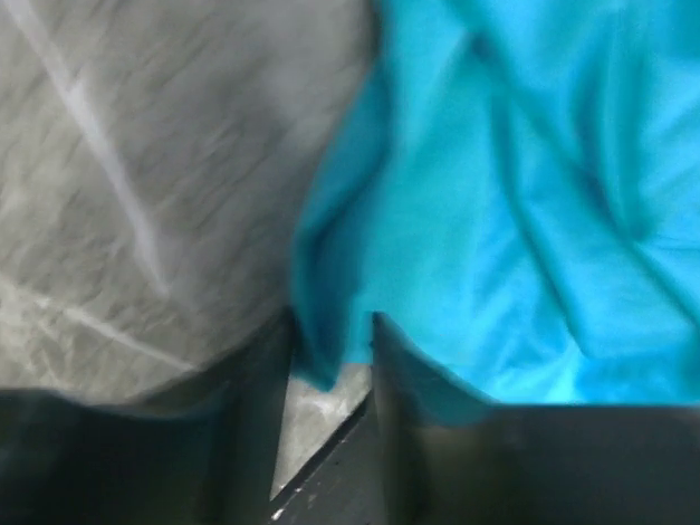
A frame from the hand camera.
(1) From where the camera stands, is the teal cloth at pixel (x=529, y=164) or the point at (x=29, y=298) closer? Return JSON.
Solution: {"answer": "point at (x=29, y=298)"}
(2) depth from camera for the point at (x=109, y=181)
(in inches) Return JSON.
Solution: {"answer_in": 4.2}
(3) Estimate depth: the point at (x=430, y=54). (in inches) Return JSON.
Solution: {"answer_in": 4.8}
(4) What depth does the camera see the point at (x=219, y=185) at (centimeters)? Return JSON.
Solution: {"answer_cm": 12.1}
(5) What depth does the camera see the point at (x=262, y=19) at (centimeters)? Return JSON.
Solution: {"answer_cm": 11.1}
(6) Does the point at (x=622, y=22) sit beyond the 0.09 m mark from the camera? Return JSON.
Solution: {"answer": true}
